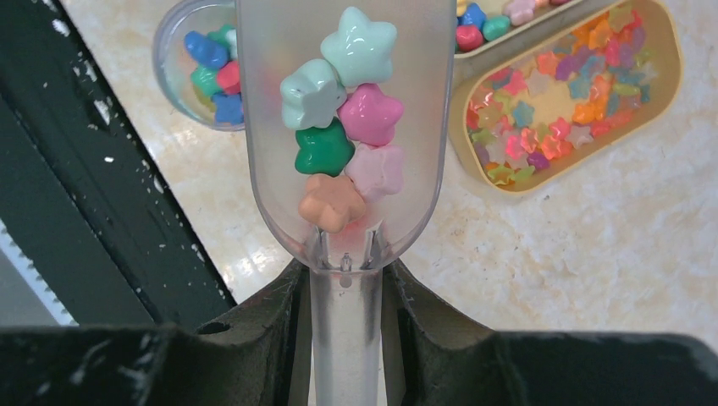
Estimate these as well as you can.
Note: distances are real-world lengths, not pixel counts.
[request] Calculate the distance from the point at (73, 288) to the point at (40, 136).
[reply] Roughly 12.1 cm.
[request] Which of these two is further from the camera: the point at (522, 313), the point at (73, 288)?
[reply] The point at (522, 313).
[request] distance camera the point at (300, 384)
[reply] Roughly 9.0 cm.
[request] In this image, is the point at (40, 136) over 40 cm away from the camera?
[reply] No.
